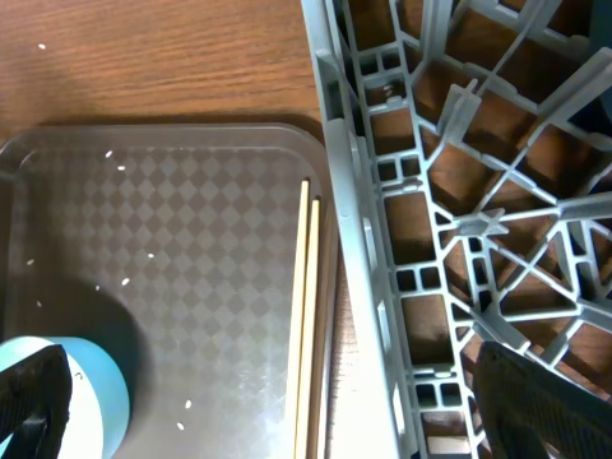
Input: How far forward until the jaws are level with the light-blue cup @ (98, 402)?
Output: That'd be 137 millimeters.
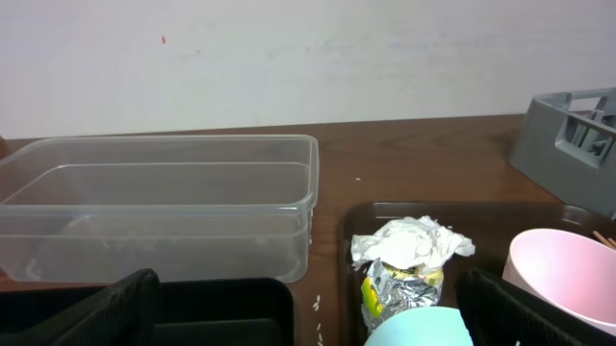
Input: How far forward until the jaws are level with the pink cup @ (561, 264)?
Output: That'd be 101 millimeters.
